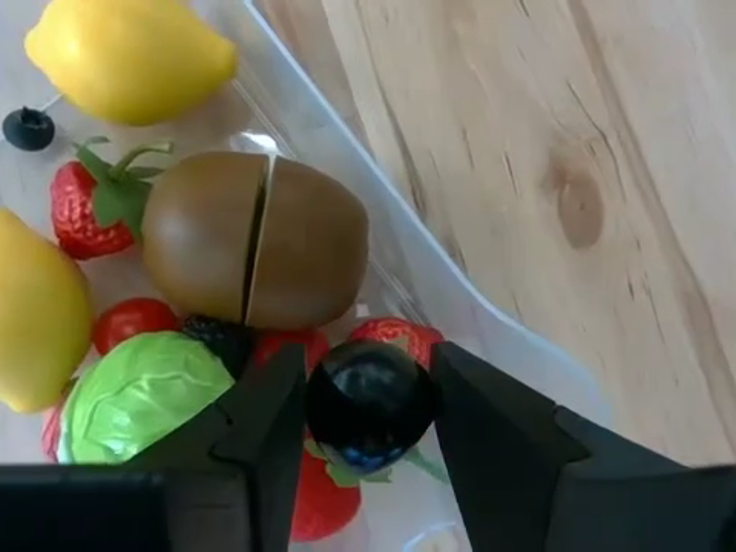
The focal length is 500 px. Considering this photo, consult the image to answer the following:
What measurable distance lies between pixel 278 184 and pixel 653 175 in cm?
14.1

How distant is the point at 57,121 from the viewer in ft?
0.55

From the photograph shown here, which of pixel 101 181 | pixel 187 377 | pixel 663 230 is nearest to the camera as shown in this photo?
pixel 187 377

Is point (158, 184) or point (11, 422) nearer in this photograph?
point (158, 184)

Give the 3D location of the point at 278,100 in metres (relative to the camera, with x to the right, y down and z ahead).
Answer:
(-0.032, -0.063, 0.176)

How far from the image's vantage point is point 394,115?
180 millimetres

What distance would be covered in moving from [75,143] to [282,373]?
0.440ft

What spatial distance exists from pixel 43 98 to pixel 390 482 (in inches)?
7.19

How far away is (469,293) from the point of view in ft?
0.59

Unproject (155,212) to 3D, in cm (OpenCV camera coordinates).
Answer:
(-5.7, -1.7, 13.0)

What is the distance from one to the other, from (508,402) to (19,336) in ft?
0.42

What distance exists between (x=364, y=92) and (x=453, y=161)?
0.04m

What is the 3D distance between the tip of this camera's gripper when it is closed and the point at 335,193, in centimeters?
5.3

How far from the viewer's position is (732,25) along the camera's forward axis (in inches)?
7.63

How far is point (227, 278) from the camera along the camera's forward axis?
127mm

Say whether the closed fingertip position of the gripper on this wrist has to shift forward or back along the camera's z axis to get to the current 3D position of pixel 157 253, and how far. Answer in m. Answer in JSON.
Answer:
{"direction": "forward", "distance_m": 0.022}

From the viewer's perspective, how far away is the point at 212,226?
0.411ft

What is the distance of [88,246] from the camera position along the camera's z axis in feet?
0.47

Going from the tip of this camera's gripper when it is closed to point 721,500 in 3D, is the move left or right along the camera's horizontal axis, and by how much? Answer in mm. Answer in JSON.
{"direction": "right", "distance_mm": 26}

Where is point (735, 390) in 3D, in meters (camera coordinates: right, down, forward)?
(0.132, 0.041, 0.187)

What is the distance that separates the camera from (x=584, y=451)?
63mm

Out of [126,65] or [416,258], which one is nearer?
[126,65]

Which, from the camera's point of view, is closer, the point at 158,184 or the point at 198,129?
the point at 158,184

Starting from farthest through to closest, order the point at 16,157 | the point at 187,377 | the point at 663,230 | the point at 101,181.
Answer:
the point at 663,230
the point at 16,157
the point at 101,181
the point at 187,377

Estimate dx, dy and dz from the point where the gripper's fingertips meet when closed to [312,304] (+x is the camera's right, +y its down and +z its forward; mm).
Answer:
(-18, -12, 26)

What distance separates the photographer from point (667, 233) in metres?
0.19

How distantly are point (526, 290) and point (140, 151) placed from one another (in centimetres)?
13.8
